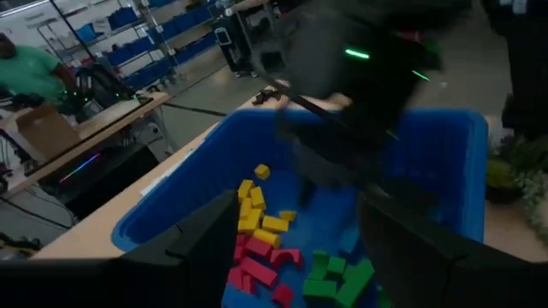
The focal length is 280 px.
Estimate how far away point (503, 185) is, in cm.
49.6
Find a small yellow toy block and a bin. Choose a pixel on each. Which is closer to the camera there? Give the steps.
Small yellow toy block: at (275, 225), depth ≈ 65.7 cm
Bin: at (437, 156), depth ≈ 54.5 cm
Compare the depths: 54.5 < 65.7
Closer: bin
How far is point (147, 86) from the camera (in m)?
5.038
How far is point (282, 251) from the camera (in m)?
0.573
